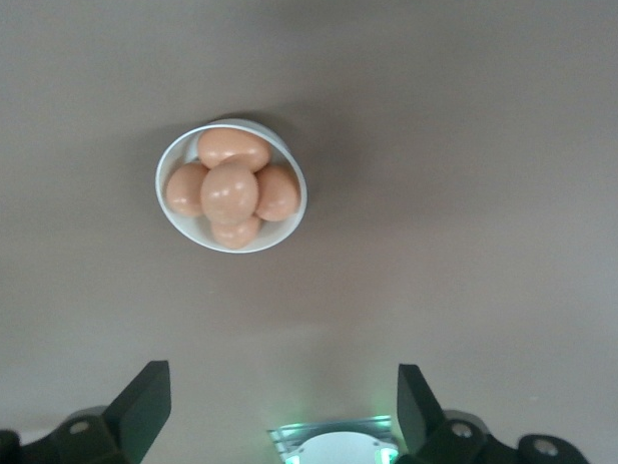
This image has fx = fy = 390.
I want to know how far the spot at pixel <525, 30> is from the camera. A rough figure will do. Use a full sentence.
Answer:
The depth at the spot at pixel <525, 30> is 11 in.
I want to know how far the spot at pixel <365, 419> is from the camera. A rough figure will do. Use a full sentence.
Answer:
The depth at the spot at pixel <365, 419> is 24 in.
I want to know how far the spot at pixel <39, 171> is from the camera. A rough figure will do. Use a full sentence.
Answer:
The depth at the spot at pixel <39, 171> is 14 in.
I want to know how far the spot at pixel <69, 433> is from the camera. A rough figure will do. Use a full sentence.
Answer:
The depth at the spot at pixel <69, 433> is 4 in.
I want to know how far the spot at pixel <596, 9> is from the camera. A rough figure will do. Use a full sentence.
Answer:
The depth at the spot at pixel <596, 9> is 11 in.
